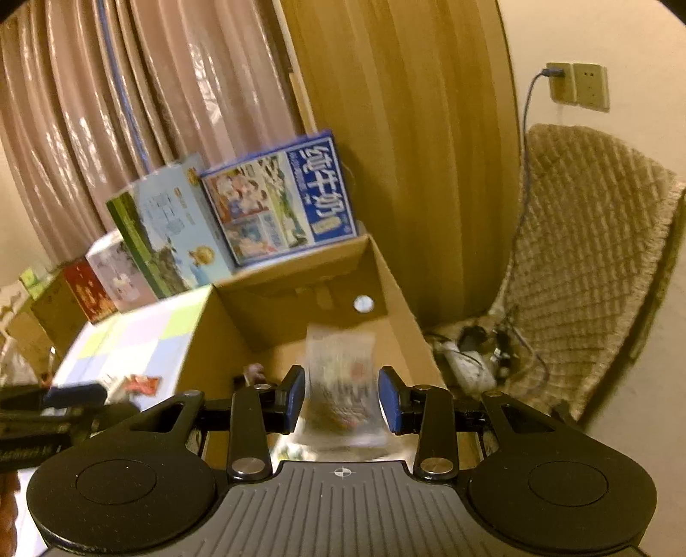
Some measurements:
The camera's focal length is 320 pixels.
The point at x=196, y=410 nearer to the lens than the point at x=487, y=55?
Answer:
Yes.
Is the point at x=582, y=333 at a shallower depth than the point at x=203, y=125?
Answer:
Yes.
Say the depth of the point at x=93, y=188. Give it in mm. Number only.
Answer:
1267
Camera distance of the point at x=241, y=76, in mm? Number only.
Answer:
1173
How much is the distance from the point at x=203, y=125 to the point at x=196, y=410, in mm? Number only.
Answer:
1556
